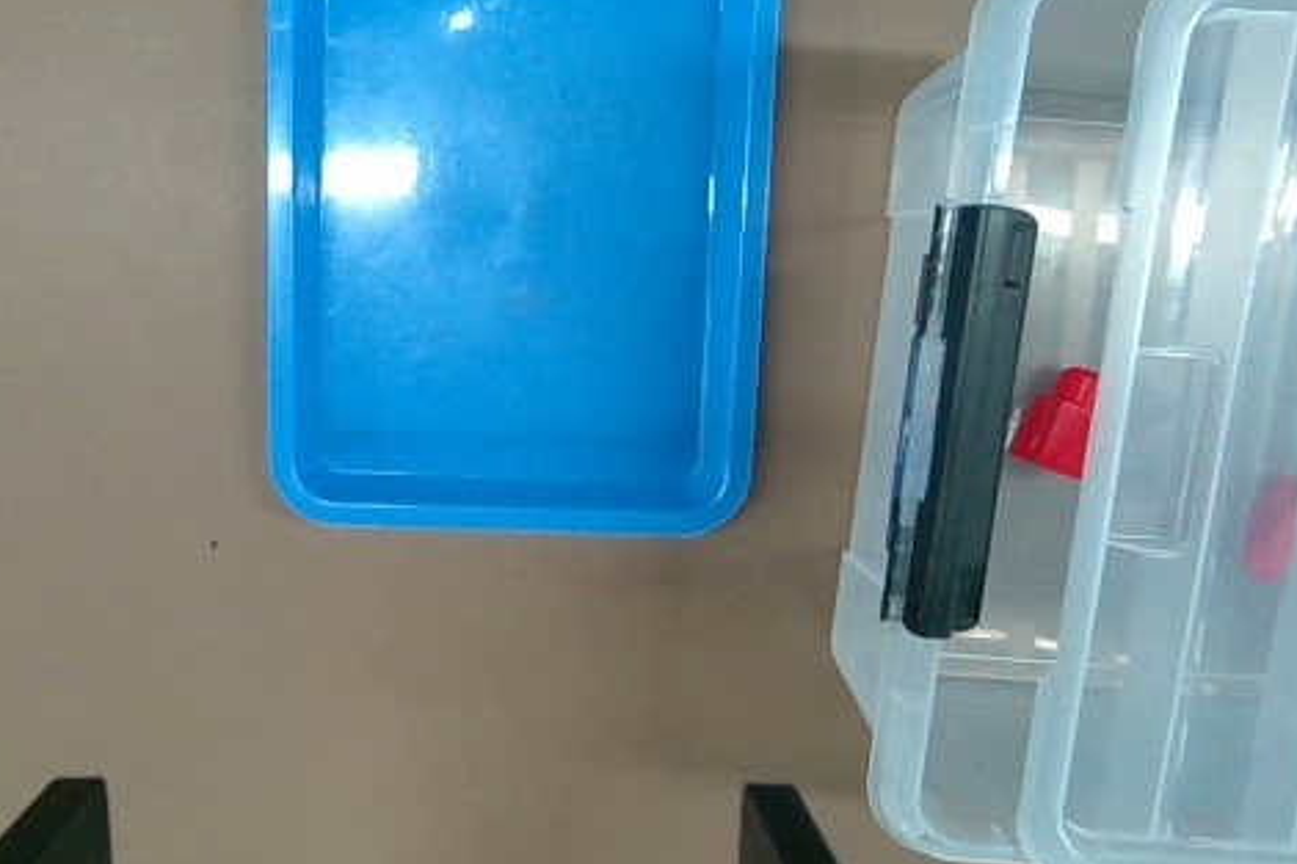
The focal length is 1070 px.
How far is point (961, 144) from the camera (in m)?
0.43
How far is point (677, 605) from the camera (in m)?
0.63
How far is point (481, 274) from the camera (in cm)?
59.9
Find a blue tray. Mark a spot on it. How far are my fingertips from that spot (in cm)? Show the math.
Where the fingertips would meet: pixel (424, 847), depth ≈ 16.4 cm
Blue tray: pixel (522, 84), depth ≈ 58.2 cm
Forward = object depth - fingertip depth = 58.2 - 16.4 = 41.8 cm
Right of the fingertips ≈ 2.7 cm
Down from the fingertips ≈ -25.7 cm
Distance = √(forward² + right² + down²) = √(41.8² + 2.7² + (-25.7)²) = 49.1 cm
